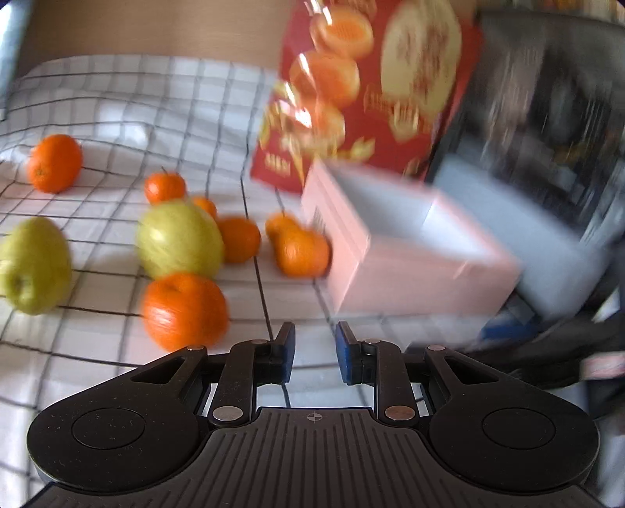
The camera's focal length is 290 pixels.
- Give me the depth of point (201, 223). In centimetres, please.
- Around 17.2 cm.
- From where this photo was taken, how far away is point (466, 296), in centimetres?
- Around 24.5 cm.
- Is it point (420, 254) or point (161, 36) that's closer to the camera?
- Point (420, 254).
- If you stretched a string from point (420, 254) straight to point (282, 82), how long would it be, in centimetres?
- Around 29.2 cm.
